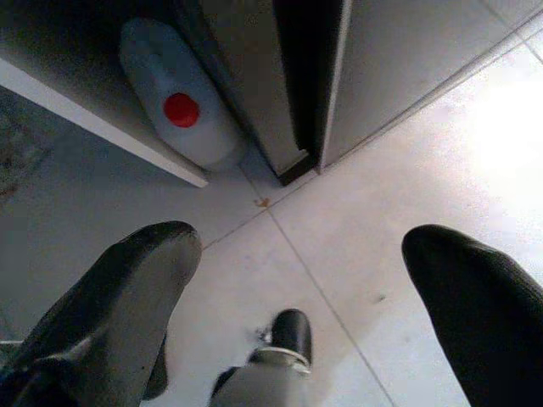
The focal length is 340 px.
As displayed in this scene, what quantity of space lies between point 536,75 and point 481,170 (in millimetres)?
210

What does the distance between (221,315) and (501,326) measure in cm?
63.0

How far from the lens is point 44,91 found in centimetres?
26.3

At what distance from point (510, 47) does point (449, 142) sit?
0.216m

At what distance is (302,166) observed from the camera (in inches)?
22.94

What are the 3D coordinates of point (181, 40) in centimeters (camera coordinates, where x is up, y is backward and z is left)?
(22.3, -48.0, 12.6)

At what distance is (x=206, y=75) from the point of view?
18.88 inches

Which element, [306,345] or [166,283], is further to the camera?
[306,345]

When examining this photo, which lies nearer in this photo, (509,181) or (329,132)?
(329,132)

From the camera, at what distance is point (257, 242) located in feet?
2.147

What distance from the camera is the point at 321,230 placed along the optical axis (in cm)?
63.9

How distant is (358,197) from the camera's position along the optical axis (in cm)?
63.7

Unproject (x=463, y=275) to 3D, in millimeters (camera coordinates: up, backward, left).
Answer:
(-17, -76, -43)

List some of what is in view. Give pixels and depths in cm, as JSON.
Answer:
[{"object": "floor", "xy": [407, 204], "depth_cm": 62.4}]

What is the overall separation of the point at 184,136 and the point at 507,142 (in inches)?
22.34

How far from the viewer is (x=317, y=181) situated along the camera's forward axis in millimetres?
650

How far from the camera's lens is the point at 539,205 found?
0.596 metres
